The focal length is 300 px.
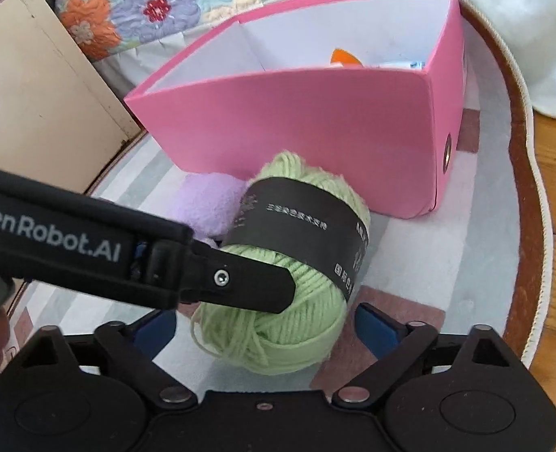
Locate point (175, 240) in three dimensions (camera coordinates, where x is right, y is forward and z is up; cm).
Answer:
(-2.3, 6.5, -0.3)

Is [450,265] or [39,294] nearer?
[450,265]

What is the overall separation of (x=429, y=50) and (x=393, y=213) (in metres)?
0.20

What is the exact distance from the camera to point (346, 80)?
125 mm

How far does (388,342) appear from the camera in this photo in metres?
0.10

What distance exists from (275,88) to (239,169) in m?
0.11

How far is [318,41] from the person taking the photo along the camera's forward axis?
0.32 m

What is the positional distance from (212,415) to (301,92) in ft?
0.48

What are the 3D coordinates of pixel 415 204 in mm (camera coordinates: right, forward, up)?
(85, 172, 14)

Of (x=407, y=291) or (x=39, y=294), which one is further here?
(x=39, y=294)

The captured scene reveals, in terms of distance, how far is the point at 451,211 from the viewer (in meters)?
0.18

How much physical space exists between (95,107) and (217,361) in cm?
46.9

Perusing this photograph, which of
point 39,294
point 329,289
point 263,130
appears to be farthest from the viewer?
point 39,294

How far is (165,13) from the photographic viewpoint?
1.251 ft

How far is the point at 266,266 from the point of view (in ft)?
0.35

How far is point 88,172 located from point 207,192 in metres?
0.35

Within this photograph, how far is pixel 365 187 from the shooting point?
0.19 m

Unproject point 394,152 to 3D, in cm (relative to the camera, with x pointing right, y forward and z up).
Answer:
(6.1, 14.7, 3.9)

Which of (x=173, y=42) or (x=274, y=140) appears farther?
(x=173, y=42)

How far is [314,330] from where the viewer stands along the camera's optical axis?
113mm

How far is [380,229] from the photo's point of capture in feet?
0.64

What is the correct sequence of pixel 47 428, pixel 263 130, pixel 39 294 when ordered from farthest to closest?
pixel 39 294 → pixel 263 130 → pixel 47 428

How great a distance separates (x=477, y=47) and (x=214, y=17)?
376 millimetres
